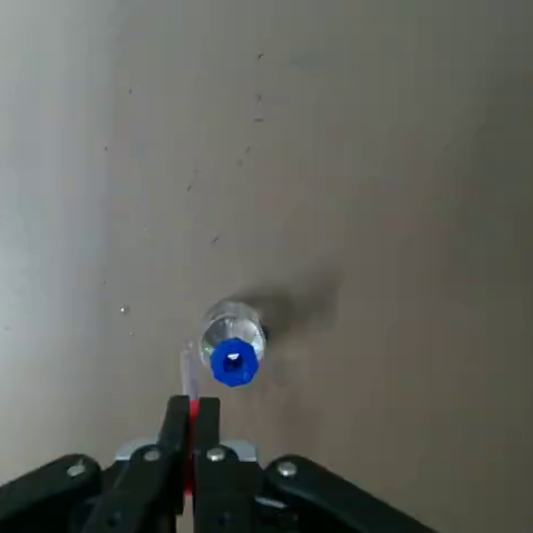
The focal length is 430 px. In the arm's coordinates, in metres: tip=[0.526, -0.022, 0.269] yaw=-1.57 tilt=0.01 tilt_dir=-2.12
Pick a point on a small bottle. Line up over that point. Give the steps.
Small bottle: at (232, 346)
Going straight down, the gripper lands at: (209, 290)
Gap right in the image ≈ 0.018 m
Gap up in the image ≈ -0.023 m
Image right, in the arm's axes = (cos(yaw), sin(yaw)) = (cos(-1.57), sin(-1.57)) = (0.001, -1.000)
Image up, in the arm's axes = (-sin(yaw), cos(yaw)) = (1.000, 0.001)
Move = gap right × image right + gap up × image up = 0.018 × (0.001, -1.000) + (-0.023) × (1.000, 0.001) = (-0.023, -0.018) m
New position = tip + move = (0.526, -0.022) + (-0.023, -0.018) = (0.503, -0.040) m
Distance to move = √((-0.023)² + (-0.018)²) = 0.029 m
Already lined up (within 0.02 m)? 0.029 ≥ 0.02, so no
